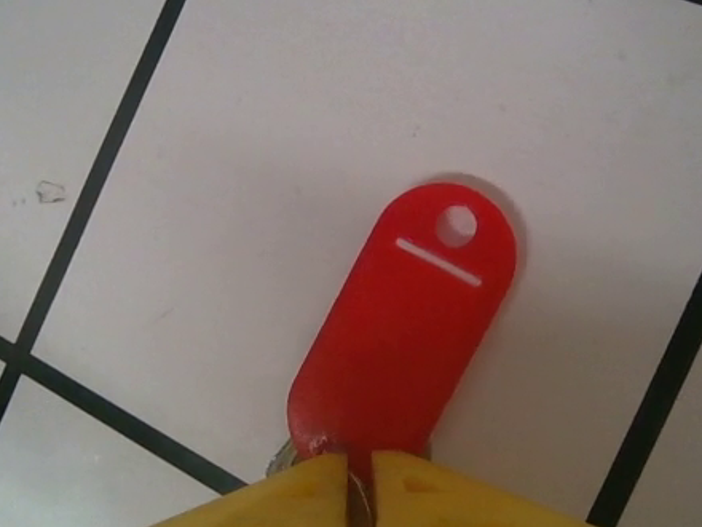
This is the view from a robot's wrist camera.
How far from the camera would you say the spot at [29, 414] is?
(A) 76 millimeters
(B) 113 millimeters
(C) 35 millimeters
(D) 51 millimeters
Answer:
B
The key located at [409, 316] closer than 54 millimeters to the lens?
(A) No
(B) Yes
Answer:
A
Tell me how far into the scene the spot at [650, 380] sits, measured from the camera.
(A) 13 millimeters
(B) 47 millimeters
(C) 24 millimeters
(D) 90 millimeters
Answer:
D
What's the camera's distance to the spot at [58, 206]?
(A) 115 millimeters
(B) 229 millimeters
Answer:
A
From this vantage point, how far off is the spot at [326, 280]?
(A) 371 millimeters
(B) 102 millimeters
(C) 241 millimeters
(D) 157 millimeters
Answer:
B
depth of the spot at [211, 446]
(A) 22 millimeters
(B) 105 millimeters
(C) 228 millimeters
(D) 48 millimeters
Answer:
B
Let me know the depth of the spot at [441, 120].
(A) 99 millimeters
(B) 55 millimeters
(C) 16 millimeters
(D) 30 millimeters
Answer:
A
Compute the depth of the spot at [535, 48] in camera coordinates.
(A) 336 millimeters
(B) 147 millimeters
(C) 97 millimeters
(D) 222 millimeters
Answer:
C
